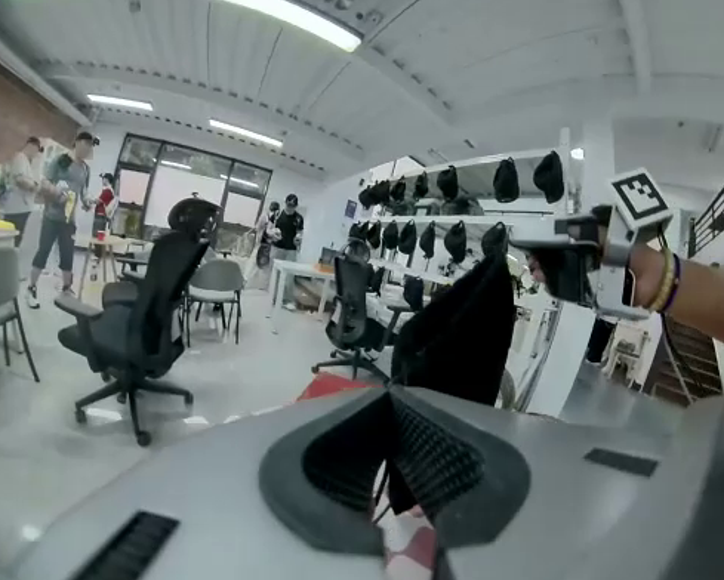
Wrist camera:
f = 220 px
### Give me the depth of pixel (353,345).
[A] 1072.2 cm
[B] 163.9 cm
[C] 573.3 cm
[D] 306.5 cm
[B] 163.9 cm

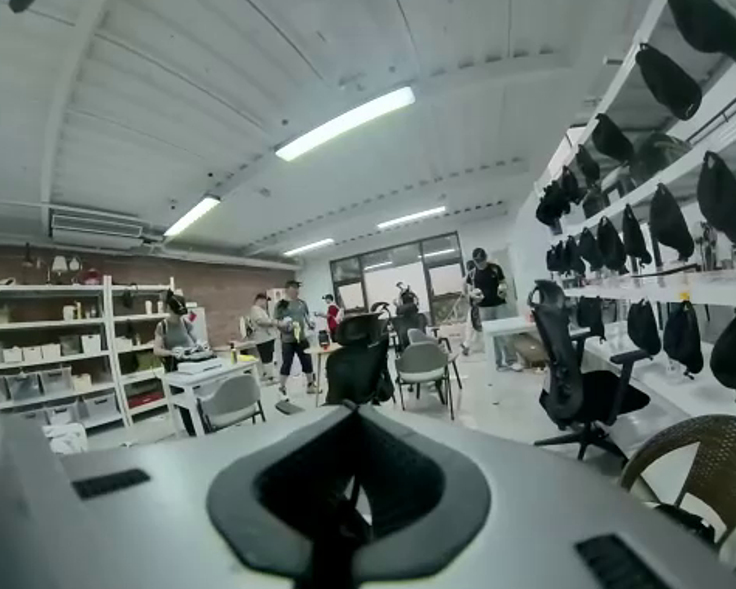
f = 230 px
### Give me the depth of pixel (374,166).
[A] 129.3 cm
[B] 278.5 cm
[B] 278.5 cm

